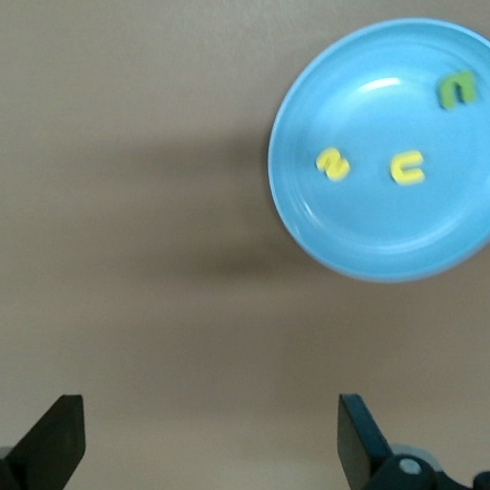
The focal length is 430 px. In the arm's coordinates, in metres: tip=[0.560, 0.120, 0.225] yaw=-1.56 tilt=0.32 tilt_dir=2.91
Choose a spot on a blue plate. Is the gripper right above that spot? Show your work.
Blue plate: pixel (403, 147)
Going straight down, the gripper lands at: (246, 213)
Error right in the image ≈ 0.126 m
Error up in the image ≈ 0.055 m
Image right, in the arm's axes = (cos(yaw), sin(yaw)) = (cos(-1.56), sin(-1.56)) = (0.011, -1.000)
Image up, in the arm's axes = (-sin(yaw), cos(yaw)) = (1.000, 0.011)
Move = error right × image right + error up × image up = 0.126 × (0.011, -1.000) + 0.055 × (1.000, 0.011) = (0.056, -0.125) m
Goal = tip + move = (0.560, 0.120) + (0.056, -0.125) = (0.616, -0.005) m
Length of the move = √(0.056² + (-0.125)²) = 0.137 m
Lined up (within 0.02 m)? 0.137 ≥ 0.02, so no
